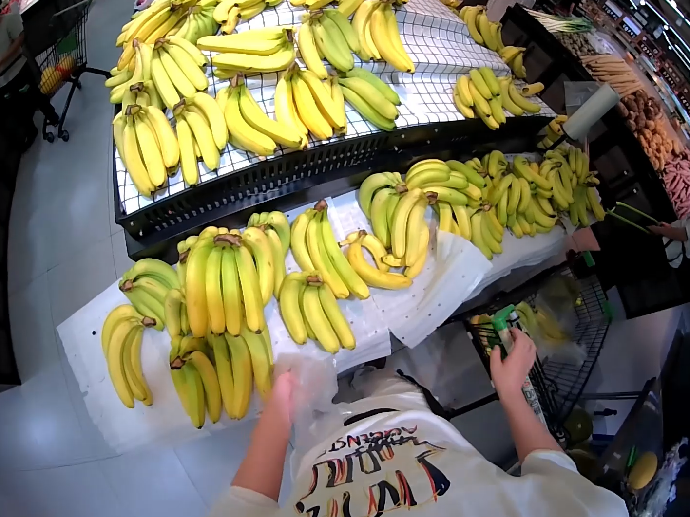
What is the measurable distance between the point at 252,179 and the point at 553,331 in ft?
4.21

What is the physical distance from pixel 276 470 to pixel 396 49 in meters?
0.99

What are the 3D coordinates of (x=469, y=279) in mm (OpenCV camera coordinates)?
(332, 55, 756)

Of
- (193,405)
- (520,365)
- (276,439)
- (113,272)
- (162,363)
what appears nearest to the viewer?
(276,439)

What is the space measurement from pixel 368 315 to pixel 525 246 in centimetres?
68.3

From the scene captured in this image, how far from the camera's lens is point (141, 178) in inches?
19.41

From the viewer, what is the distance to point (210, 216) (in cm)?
67.8

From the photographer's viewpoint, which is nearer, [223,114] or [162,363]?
[223,114]

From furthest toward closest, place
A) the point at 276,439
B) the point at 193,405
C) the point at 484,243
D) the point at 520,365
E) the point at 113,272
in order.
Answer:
the point at 113,272, the point at 484,243, the point at 193,405, the point at 520,365, the point at 276,439

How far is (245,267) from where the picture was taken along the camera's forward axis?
24.26 inches

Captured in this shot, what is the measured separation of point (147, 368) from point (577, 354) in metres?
1.48

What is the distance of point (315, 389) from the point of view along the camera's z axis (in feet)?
1.74

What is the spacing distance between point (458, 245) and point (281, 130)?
559 mm

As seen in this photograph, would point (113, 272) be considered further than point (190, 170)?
Yes

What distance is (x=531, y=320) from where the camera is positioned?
1.11 metres

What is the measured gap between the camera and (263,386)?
64.2 centimetres

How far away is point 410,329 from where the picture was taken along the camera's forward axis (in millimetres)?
790

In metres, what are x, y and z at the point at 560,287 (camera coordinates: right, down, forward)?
(0.949, 0.126, 1.076)

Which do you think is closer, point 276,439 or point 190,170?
point 276,439

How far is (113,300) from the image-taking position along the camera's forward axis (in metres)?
0.69

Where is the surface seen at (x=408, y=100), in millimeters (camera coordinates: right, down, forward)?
(181, -463, 777)

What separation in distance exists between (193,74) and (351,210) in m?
0.59

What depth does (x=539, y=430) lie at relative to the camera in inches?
15.91
